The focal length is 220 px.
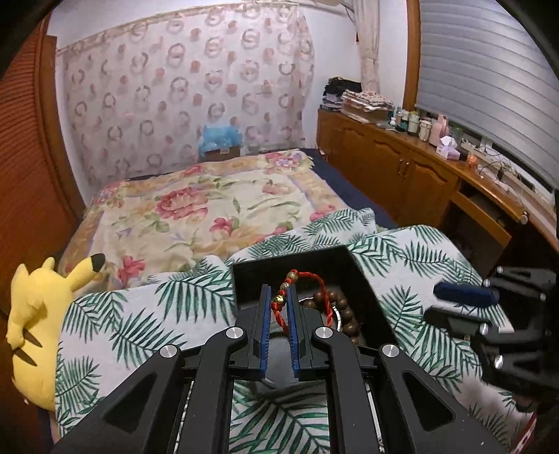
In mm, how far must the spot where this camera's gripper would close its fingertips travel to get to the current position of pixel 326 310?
111

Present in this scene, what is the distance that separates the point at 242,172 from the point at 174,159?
1003 millimetres

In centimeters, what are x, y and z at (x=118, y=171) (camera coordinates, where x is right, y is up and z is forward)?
(-149.4, 62.1, 152.4)

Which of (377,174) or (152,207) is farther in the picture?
(377,174)

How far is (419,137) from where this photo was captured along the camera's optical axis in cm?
123.4

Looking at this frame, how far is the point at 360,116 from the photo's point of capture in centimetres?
142.8

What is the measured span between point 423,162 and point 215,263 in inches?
49.42

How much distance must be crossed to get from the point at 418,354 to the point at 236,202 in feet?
2.878

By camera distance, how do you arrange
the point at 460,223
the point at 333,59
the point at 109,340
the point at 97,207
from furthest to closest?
the point at 333,59, the point at 460,223, the point at 97,207, the point at 109,340

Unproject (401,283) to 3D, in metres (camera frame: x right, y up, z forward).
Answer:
(0.170, -0.064, 0.261)

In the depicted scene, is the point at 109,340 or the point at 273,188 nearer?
the point at 109,340

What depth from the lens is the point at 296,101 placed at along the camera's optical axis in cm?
172.5

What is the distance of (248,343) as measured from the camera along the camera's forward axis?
0.078 m

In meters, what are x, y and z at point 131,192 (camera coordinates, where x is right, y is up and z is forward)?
(-0.838, 0.257, 0.995)

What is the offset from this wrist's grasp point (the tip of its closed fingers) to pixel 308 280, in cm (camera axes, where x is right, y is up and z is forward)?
(3.4, -1.5, 11.5)

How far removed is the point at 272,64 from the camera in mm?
1441

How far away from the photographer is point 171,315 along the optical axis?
223 mm

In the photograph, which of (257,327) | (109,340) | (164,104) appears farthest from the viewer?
(164,104)

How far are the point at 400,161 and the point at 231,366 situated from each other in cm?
150.2

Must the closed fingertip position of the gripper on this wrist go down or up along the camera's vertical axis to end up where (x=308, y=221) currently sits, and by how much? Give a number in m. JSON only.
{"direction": "up", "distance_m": 0.098}

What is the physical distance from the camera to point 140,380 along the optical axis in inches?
1.90

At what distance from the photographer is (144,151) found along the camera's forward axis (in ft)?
5.051

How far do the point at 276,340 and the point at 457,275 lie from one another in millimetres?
309

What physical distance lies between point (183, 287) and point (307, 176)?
101.3 cm

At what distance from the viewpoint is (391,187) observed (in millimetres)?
1339

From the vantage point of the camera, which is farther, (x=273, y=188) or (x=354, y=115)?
(x=354, y=115)

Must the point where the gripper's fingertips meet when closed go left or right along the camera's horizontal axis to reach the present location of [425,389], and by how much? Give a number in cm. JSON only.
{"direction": "right", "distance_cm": 4.8}
